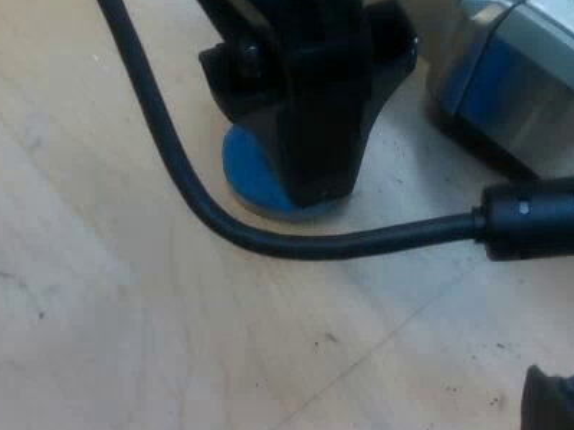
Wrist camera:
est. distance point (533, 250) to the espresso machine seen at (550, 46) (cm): 12
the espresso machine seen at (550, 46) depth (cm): 30
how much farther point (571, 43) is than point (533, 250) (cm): 10
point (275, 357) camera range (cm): 29
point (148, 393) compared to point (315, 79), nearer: point (315, 79)
